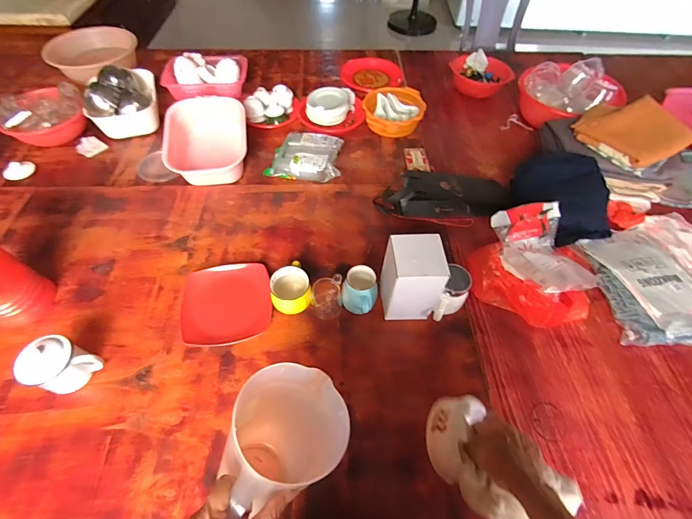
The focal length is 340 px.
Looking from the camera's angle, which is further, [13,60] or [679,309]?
[13,60]

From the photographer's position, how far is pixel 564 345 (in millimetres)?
789

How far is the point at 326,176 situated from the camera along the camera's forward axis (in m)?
1.06

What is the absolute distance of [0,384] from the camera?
2.387 feet

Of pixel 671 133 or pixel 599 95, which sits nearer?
pixel 671 133

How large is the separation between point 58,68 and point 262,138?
35.38 inches

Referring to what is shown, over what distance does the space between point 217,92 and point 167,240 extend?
0.72 metres

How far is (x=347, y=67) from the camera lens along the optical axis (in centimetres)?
139.7

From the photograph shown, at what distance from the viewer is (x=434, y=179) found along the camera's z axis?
1000mm

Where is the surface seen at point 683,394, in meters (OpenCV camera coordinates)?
(0.740, 0.296, 0.744)

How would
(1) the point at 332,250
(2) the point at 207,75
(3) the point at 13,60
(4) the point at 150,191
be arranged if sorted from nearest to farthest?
(1) the point at 332,250
(4) the point at 150,191
(2) the point at 207,75
(3) the point at 13,60

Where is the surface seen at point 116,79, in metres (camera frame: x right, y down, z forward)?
(-0.796, -0.622, 1.174)

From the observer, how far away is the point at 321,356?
0.76 m

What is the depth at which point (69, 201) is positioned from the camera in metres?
1.01

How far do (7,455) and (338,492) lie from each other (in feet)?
2.12

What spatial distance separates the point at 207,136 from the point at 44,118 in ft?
1.71

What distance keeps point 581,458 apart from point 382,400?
40.0 cm

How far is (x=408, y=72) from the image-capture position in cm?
147.4

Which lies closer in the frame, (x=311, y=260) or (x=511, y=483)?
(x=511, y=483)

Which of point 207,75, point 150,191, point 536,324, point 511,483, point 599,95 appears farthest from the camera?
point 207,75

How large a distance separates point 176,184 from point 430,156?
0.83 meters

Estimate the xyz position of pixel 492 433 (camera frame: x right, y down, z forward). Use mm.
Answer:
(197, 233, 455)

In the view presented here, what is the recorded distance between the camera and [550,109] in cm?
114.2
